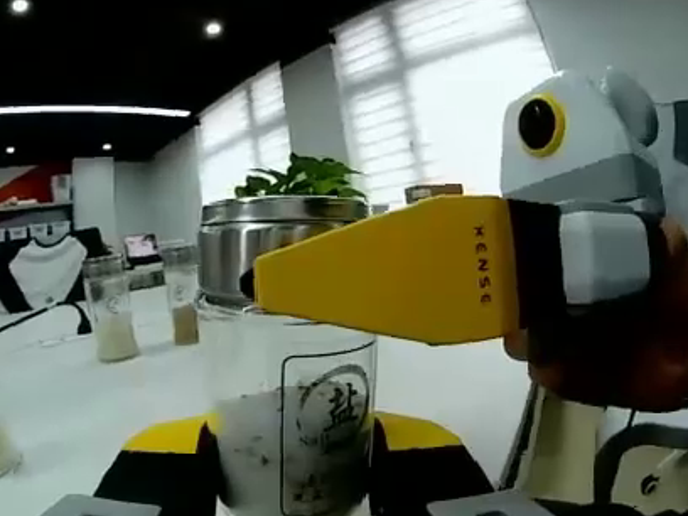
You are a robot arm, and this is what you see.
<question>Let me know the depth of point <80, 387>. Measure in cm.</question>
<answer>25.0</answer>
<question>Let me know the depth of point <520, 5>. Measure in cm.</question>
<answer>175.1</answer>
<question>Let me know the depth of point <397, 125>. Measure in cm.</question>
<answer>249.3</answer>
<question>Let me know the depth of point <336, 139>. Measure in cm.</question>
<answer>279.5</answer>
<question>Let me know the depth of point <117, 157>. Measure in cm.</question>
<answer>451.6</answer>
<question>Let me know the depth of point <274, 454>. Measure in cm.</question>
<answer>7.7</answer>
